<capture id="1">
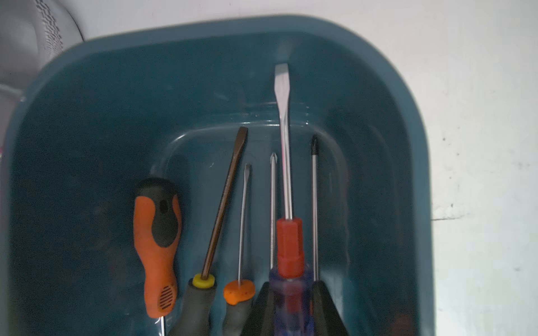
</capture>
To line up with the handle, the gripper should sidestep left.
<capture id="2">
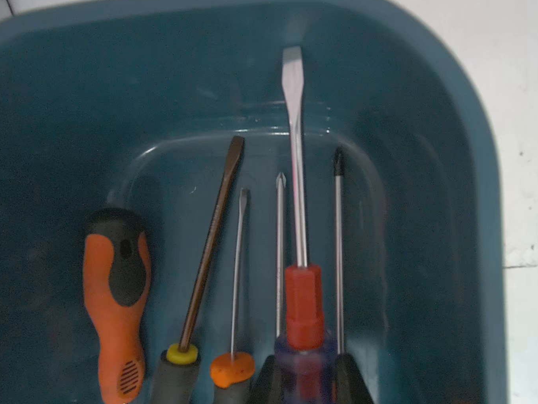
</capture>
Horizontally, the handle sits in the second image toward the left.
